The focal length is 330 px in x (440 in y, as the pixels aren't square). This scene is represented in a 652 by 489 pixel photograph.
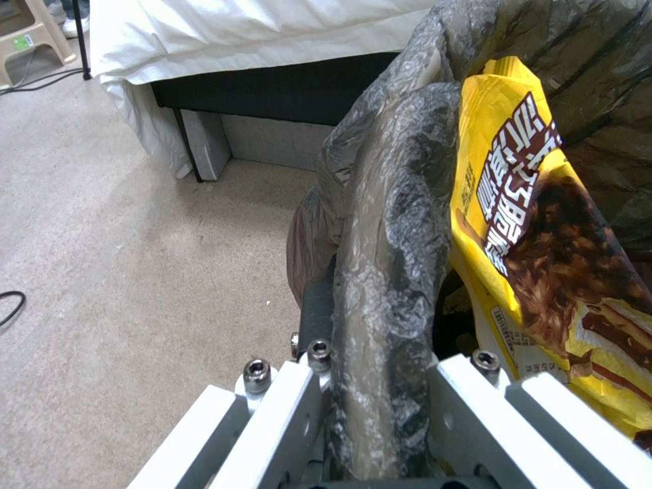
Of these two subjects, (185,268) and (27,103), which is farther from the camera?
(27,103)

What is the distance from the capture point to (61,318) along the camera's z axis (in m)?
0.685

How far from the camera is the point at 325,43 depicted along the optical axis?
50.5 cm

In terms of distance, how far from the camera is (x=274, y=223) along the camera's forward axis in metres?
0.802

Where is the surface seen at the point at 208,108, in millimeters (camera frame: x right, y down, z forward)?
(-259, -239, 735)

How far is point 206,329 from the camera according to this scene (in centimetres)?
65.2

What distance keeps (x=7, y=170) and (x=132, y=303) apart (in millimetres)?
732

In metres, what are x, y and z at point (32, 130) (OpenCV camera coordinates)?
(-1.043, -0.323, 1.162)

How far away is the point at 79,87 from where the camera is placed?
4.368ft

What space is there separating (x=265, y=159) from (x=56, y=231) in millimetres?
560

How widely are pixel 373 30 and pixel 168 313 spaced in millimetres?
557

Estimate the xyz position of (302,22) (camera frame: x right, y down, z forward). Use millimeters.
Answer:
(-32, -256, 491)

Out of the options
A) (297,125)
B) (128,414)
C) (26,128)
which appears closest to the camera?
(128,414)

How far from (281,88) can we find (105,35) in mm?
328

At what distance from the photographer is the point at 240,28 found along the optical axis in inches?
20.76

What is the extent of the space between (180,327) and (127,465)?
0.658ft

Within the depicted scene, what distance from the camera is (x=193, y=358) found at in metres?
0.617

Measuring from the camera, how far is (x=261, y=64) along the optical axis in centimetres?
56.1

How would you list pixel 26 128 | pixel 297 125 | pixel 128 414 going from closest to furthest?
pixel 128 414, pixel 297 125, pixel 26 128

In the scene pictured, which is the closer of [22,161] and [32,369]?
[32,369]

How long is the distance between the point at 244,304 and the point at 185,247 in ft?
0.705

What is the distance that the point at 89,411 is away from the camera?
0.568 m

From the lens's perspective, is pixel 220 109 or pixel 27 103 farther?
pixel 27 103
